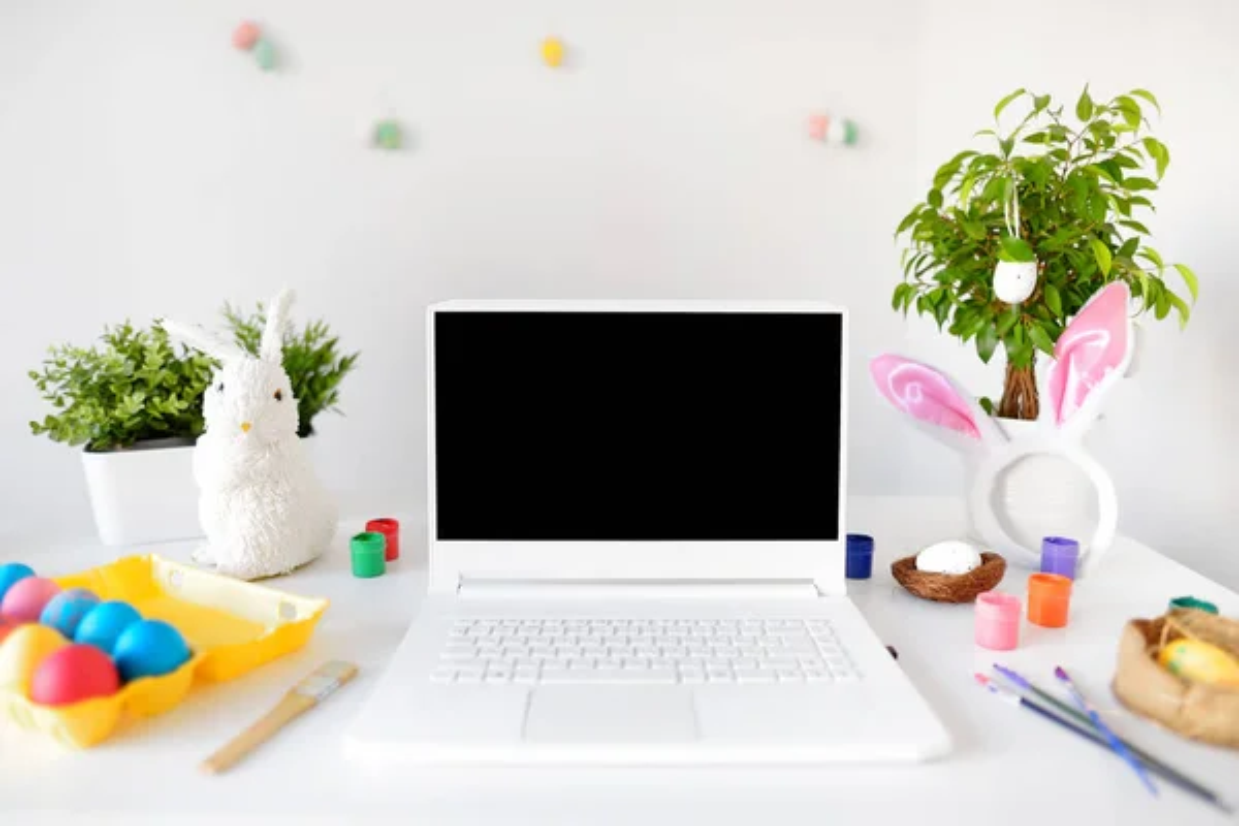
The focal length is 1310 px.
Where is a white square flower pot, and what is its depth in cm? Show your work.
Pixel: (143, 492)
Opposite edges: (87, 488), (197, 496)
Size in pixels = √((197 - 87)² + (496 - 488)²) = 110 px
Actual size ≈ 9.2 cm
Distance = focal length × actual size / size in pixels = 1310 × 9.2 / 110 = 109.6 cm
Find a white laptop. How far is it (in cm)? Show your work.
Pixel: (641, 546)
Opposite edges: (455, 302), (802, 760)
Size in pixels = √((802 - 455)² + (760 - 302)²) = 575 px
Actual size ≈ 42.3 cm
Distance = focal length × actual size / size in pixels = 1310 × 42.3 / 575 = 96.4 cm
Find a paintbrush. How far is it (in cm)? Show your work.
Pixel: (1105, 729)
Opposite edges: (1056, 668), (1155, 796)
Size in pixels = √((1155 - 1056)² + (796 - 668)²) = 162 px
Actual size ≈ 9.6 cm
Distance = focal length × actual size / size in pixels = 1310 × 9.6 / 162 = 77.6 cm
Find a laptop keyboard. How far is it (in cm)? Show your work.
Pixel: (643, 651)
Opposite edges: (440, 655), (845, 651)
Size in pixels = √((845 - 440)² + (655 - 651)²) = 405 px
Actual size ≈ 26.8 cm
Distance = focal length × actual size / size in pixels = 1310 × 26.8 / 405 = 86.7 cm
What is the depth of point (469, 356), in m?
0.967
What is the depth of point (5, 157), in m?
1.470
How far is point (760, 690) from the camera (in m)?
0.818
